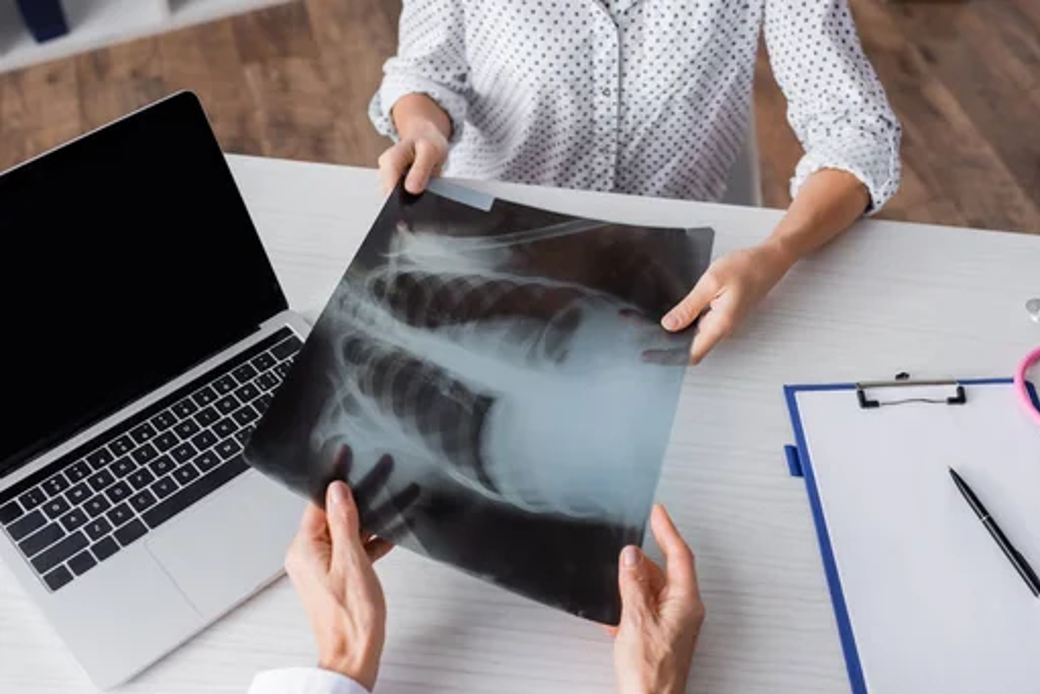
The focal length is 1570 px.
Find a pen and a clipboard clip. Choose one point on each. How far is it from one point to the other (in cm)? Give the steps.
Pen: at (1002, 540), depth: about 133.4 cm
Clipboard clip: at (910, 383), depth: about 143.6 cm
Offset across the image: about 14.7 cm
Depth offset = 143.6 - 133.4 = 10.2 cm
Distance = sqrt(offset across the image^2 + depth offset^2) = sqrt(14.7^2 + 10.2^2) = 17.9 cm
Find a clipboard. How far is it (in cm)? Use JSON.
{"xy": [971, 583], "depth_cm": 131.8}
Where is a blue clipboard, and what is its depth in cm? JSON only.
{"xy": [845, 627], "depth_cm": 129.0}
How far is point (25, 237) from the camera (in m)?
1.228
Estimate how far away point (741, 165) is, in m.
1.880
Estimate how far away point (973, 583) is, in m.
1.318
